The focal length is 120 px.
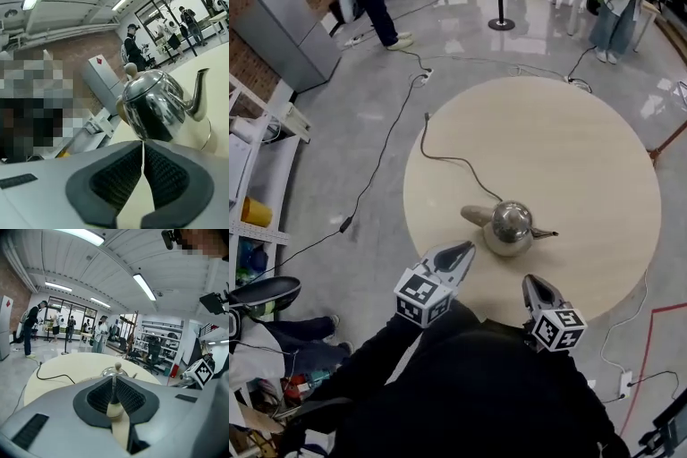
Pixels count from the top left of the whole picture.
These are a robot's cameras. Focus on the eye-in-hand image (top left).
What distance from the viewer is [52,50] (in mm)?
2716

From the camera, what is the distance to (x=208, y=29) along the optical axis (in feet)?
8.962

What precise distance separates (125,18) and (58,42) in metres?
3.038

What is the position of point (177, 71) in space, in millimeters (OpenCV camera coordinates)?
(431, -288, 706)

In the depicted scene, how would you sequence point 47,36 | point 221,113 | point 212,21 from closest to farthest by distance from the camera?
point 221,113 → point 212,21 → point 47,36

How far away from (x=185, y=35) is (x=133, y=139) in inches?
96.37

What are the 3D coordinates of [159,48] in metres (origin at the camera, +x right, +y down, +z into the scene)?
(1.698, -2.527, 3.946)

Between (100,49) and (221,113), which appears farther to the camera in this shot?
(100,49)

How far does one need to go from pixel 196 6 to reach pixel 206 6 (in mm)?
400

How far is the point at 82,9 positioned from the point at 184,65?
343.6 cm

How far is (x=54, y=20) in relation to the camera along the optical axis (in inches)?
93.38

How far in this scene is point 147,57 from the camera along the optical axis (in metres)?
4.580

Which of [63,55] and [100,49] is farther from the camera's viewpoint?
[100,49]

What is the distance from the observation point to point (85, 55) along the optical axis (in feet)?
11.047

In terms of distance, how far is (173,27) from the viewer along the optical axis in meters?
2.479

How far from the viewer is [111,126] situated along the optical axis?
8.610 ft

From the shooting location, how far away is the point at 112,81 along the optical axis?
2.965 m
